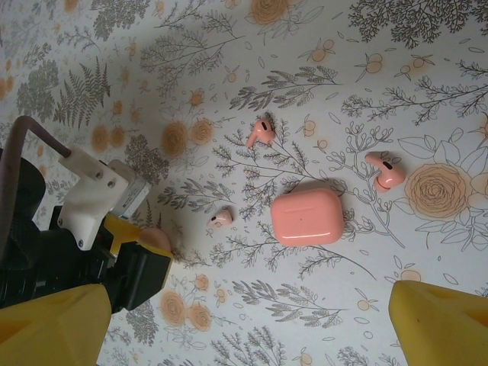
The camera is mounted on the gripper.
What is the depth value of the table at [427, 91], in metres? 0.211 m
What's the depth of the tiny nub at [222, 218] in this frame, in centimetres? 29.3 cm
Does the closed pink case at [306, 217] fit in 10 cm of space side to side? Yes
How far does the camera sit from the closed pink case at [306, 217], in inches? 9.3 in
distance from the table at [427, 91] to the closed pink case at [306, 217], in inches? 5.0 in
